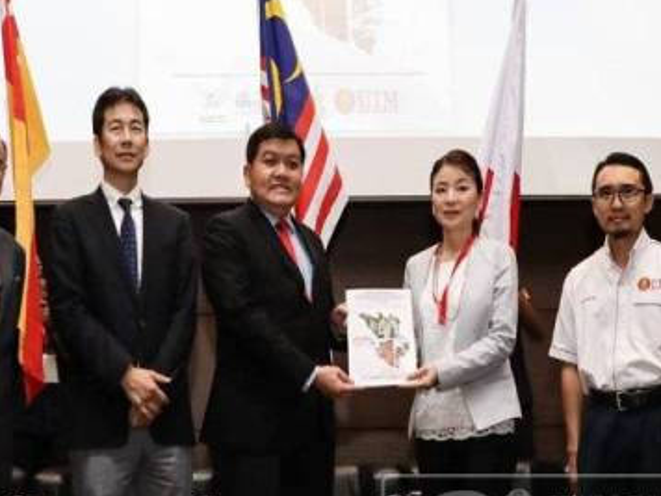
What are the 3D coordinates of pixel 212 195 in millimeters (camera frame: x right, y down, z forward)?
(-567, -249, 4657)

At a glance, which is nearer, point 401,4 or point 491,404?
point 491,404

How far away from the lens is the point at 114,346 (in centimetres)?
244

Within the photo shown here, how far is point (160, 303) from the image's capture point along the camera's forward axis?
2.58 m

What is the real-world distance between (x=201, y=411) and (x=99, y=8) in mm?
2085

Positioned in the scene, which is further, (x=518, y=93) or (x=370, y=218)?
(x=370, y=218)

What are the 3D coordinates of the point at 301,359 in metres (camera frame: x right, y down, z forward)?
(-0.08, 0.29, 2.51)

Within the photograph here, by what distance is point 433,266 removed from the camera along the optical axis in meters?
2.88

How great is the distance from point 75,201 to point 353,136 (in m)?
2.29

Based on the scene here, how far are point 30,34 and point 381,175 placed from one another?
1844mm

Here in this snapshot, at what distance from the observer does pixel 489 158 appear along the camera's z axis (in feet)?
14.5

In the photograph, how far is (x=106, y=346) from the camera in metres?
2.43

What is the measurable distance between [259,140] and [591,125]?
8.35 feet

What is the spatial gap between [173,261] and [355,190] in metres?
2.15

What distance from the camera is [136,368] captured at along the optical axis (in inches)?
96.5

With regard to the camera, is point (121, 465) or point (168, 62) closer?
point (121, 465)

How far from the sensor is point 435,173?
285cm

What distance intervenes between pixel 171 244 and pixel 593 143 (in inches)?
109

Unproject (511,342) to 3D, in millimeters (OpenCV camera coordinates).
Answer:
(505, 265, 2726)

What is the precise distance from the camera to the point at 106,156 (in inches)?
105

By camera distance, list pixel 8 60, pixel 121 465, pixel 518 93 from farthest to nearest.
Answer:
pixel 518 93
pixel 8 60
pixel 121 465

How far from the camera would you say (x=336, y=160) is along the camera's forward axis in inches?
185

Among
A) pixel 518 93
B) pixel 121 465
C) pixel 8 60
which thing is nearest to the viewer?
pixel 121 465
